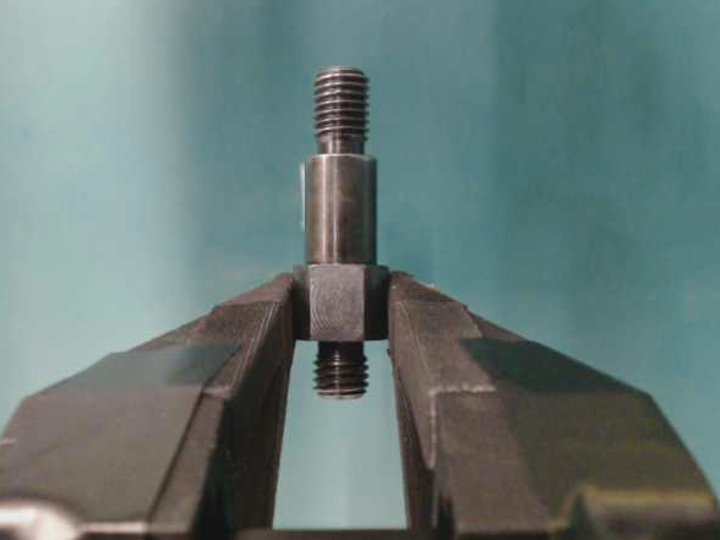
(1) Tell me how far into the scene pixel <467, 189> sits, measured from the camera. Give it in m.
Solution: Its depth is about 0.211 m.
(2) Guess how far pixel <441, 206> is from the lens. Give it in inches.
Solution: Roughly 8.3 in from the viewpoint.
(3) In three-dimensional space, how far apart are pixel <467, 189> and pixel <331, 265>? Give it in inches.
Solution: roughly 2.7 in
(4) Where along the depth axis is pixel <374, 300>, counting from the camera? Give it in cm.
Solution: Looks like 15.6 cm.
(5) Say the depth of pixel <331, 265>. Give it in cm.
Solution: Depth: 15.5 cm.
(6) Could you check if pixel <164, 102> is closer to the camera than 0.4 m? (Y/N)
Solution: Y
